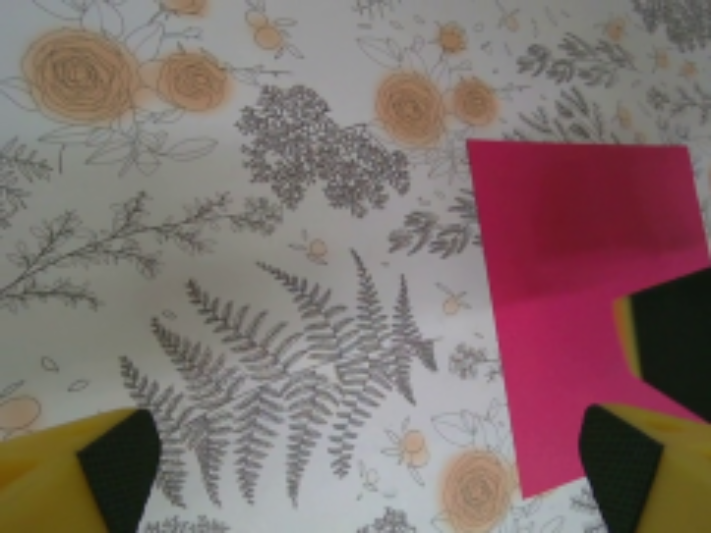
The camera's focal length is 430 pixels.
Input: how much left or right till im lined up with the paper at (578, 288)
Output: Right: 125 mm.
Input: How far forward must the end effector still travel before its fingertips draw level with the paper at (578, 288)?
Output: About 150 mm.
